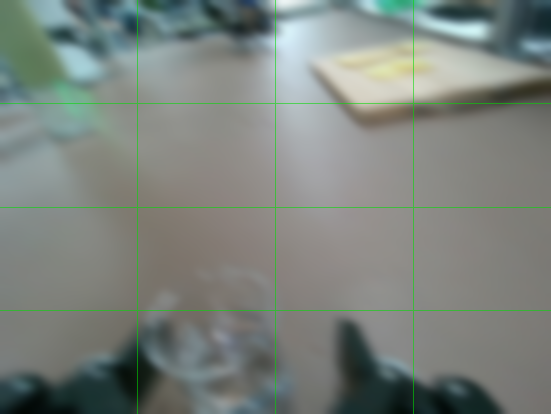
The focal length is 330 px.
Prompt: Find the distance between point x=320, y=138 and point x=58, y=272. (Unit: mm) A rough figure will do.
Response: About 281 millimetres

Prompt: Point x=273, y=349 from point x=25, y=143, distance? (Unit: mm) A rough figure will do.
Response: About 630 millimetres

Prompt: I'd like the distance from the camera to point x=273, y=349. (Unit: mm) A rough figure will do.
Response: About 143 millimetres

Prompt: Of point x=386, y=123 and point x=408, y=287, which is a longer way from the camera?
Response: Point x=386, y=123

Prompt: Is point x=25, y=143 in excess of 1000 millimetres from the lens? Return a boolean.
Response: False

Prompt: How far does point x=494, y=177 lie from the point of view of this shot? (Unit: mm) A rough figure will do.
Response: About 261 millimetres

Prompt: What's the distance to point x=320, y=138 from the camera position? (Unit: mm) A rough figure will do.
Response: About 378 millimetres

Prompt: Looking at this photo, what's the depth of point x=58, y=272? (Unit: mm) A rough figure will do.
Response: About 251 millimetres

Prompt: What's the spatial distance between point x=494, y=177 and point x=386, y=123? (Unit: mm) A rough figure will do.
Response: About 152 millimetres

